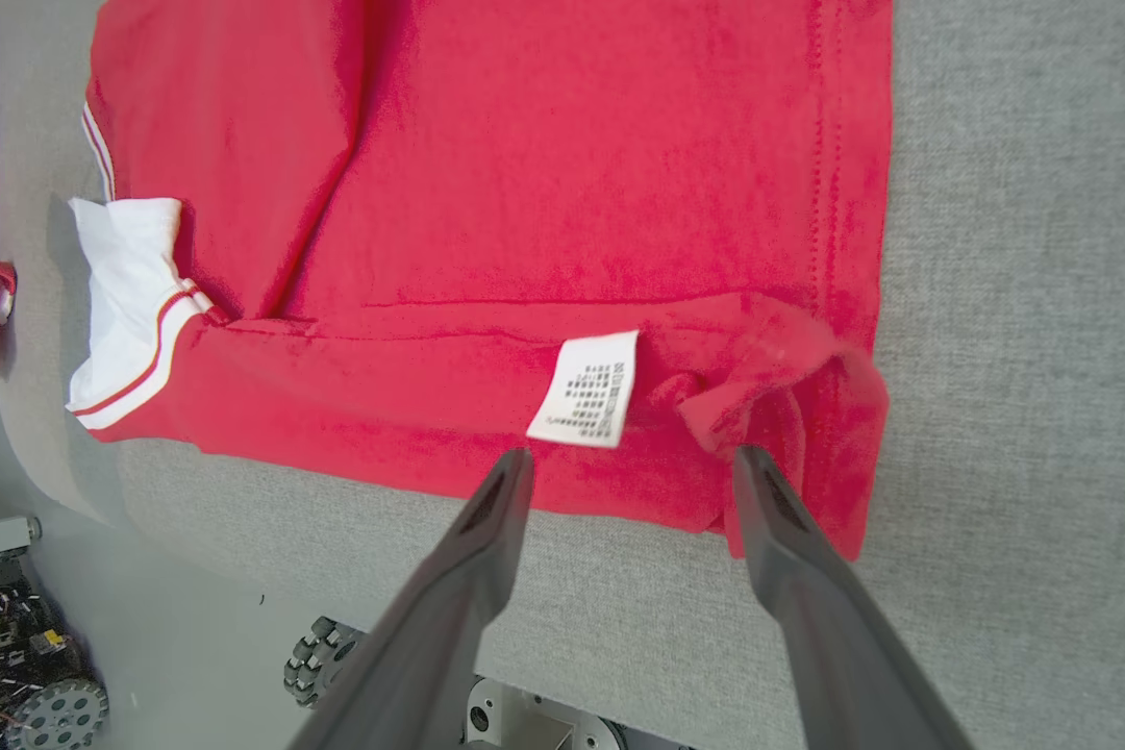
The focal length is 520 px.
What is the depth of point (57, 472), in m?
0.336
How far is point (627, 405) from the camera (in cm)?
13.1
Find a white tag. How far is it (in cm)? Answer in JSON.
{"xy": [581, 413], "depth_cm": 13.6}
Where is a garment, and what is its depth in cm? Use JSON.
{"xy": [484, 180], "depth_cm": 16.2}
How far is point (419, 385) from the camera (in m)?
0.161
